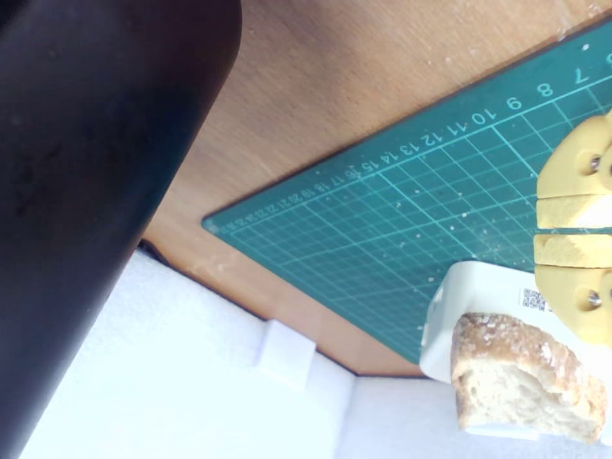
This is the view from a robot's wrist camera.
Is the block seen at x=472, y=294 less than 20 inches away from where the picture was taken?
=> Yes.
Not the pixel distance, the real one: how far is pixel x=197, y=436 from pixel x=149, y=421? Answer in a sentence.
=> In the real scene, pixel x=197, y=436 and pixel x=149, y=421 are separated by 2.4 inches, point to point.
What is the depth value of pixel x=185, y=286? Answer in a sentence.
=> Pixel x=185, y=286 lies at roughly 21.8 inches from the camera.
What is the true 3D distance from the block seen at x=472, y=294 to pixel x=298, y=339? Answer in a sentence.
=> The real-world distance between the block seen at x=472, y=294 and pixel x=298, y=339 is approximately 12.7 inches.
How far away does pixel x=349, y=39 sit from the point where this was shot? Answer in a sentence.
=> From the viewpoint of this photo, pixel x=349, y=39 is 9.2 inches away.
How far apart are pixel x=408, y=290 and pixel x=443, y=39 in real space, point to point? Answer in a sentence.
=> The Euclidean distance from pixel x=408, y=290 to pixel x=443, y=39 measures 10.0 inches.
Give me the depth of pixel x=149, y=421. Answer in a sentence.
=> From the viewpoint of this photo, pixel x=149, y=421 is 19.4 inches away.
Identify the one closer to the camera: pixel x=443, y=39 or pixel x=408, y=290. Answer in a sentence.
=> Of pixel x=443, y=39 and pixel x=408, y=290, the lower depth value goes to pixel x=443, y=39.
